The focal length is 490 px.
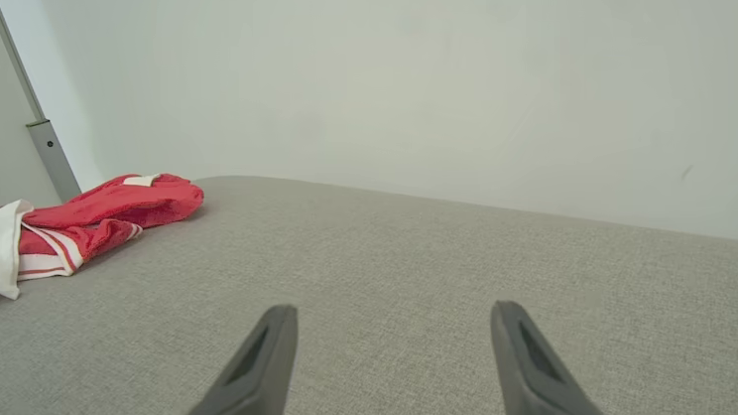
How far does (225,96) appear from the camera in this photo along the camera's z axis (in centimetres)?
84.5

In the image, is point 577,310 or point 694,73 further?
point 694,73

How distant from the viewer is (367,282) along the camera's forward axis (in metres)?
0.320

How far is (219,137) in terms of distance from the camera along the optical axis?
88.5cm

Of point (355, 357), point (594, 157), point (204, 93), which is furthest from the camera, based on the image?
point (204, 93)

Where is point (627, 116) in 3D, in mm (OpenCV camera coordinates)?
(270, -96, 506)

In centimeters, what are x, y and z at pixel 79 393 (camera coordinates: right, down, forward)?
(-16.5, 10.5, 26.9)

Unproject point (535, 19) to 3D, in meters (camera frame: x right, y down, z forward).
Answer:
(0.175, -0.195, 0.535)

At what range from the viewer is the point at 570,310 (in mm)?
264

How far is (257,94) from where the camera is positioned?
802mm

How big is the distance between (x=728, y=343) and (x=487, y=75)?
425 millimetres

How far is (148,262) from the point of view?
40.5cm

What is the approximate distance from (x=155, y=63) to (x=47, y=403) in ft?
2.479

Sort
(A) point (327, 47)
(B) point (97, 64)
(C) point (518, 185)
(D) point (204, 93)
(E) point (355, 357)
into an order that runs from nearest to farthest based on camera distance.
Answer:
(E) point (355, 357)
(C) point (518, 185)
(A) point (327, 47)
(D) point (204, 93)
(B) point (97, 64)

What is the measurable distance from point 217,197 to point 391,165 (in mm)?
248

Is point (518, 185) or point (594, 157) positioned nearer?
point (594, 157)

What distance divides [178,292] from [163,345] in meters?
0.059

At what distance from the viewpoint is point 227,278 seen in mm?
354

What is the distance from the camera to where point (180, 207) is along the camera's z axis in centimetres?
47.7

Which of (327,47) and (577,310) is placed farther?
(327,47)

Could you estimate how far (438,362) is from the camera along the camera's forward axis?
0.237 meters

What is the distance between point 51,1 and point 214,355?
1.018m

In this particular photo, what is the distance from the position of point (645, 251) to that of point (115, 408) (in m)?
0.348
